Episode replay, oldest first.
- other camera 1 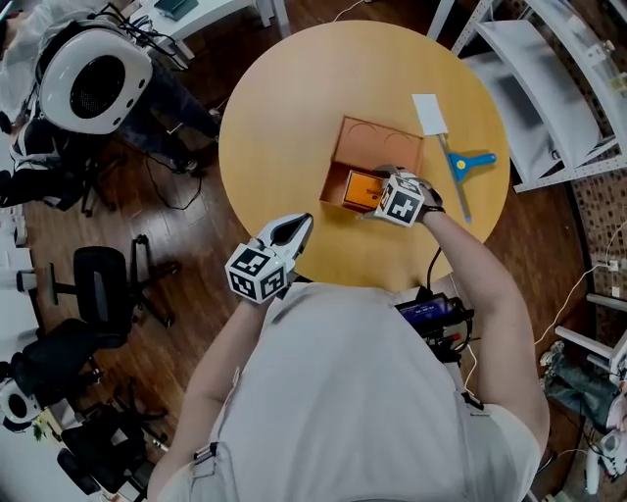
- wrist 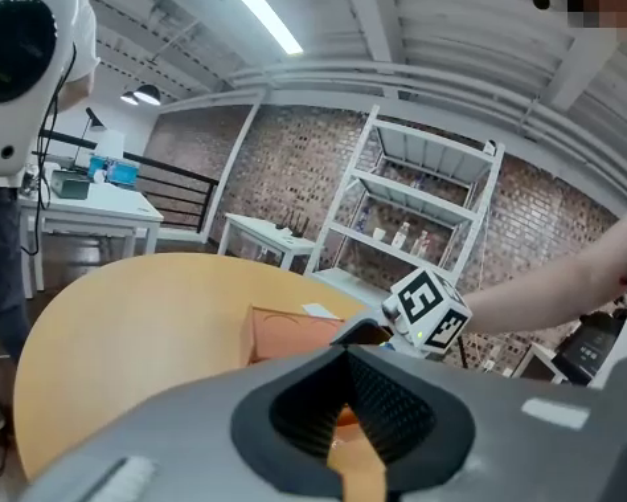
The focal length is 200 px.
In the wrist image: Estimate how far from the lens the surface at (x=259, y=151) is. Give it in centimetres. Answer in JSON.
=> {"value_cm": 271}
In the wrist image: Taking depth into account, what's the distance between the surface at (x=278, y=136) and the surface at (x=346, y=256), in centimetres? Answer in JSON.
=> {"value_cm": 192}
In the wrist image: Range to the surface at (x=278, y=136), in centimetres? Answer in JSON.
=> {"value_cm": 257}
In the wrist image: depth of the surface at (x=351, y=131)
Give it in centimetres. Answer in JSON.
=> {"value_cm": 211}
